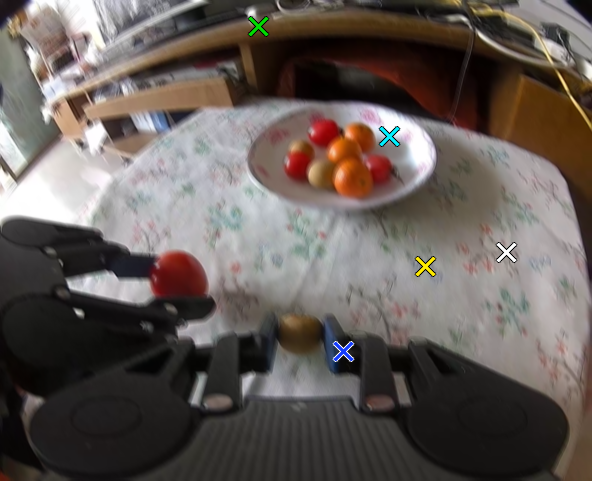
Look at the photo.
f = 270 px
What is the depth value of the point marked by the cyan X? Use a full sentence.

From where the picture was taken, the point marked by the cyan X is about 271 mm away.

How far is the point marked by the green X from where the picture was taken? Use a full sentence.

From where the picture was taken, the point marked by the green X is about 283 mm away.

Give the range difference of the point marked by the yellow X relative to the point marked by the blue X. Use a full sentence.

Seen from the camera, the point marked by the yellow X lies further off than the point marked by the blue X by about 95 mm.

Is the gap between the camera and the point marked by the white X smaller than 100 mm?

nope

